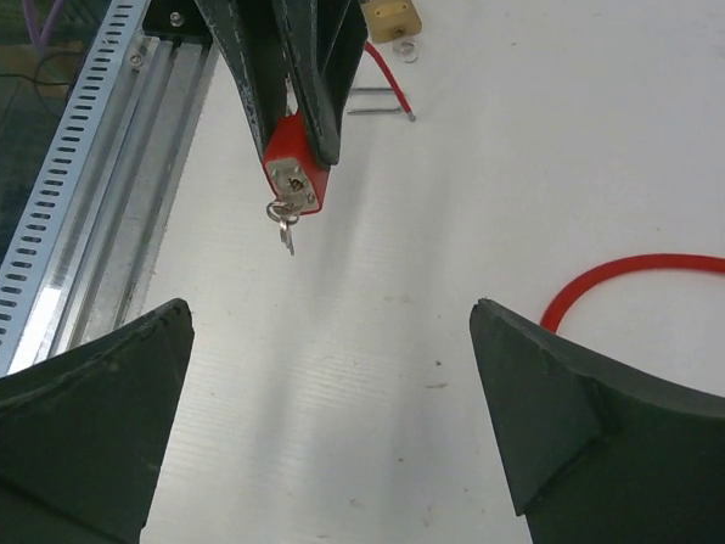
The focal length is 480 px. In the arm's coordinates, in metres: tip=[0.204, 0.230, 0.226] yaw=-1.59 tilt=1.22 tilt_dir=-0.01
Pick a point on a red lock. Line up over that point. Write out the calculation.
Red lock: at (296, 178)
Spot straight below the gripper: (343, 373)
Gap right in the image ≈ -0.016 m
Gap up in the image ≈ 0.062 m
Image right, in the arm's axes = (cos(yaw), sin(yaw)) = (cos(-1.59), sin(-1.59)) = (-0.019, -1.000)
Image up, in the arm's axes = (-sin(yaw), cos(yaw)) = (1.000, -0.019)
Move = gap right × image right + gap up × image up = -0.016 × (-0.019, -1.000) + 0.062 × (1.000, -0.019) = (0.062, 0.015) m
Target = tip + move = (0.204, 0.230) + (0.062, 0.015) = (0.266, 0.245) m
Length of the move = √(0.062² + 0.015²) = 0.064 m
Already lined up (within 0.02 m)? 0.064 ≥ 0.02, so no
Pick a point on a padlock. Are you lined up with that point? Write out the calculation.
Padlock: at (393, 20)
Spot straight below the gripper: (343, 373)
Gap right in the image ≈ 0.047 m
Gap up in the image ≈ 0.313 m
Image right, in the arm's axes = (cos(yaw), sin(yaw)) = (cos(-1.59), sin(-1.59)) = (-0.019, -1.000)
Image up, in the arm's axes = (-sin(yaw), cos(yaw)) = (1.000, -0.019)
Move = gap right × image right + gap up × image up = 0.047 × (-0.019, -1.000) + 0.313 × (1.000, -0.019) = (0.312, -0.053) m
Target = tip + move = (0.204, 0.230) + (0.312, -0.053) = (0.516, 0.177) m
Length of the move = √(0.312² + (-0.053)²) = 0.316 m
Lined up (within 0.02 m)? 0.316 ≥ 0.02, so no
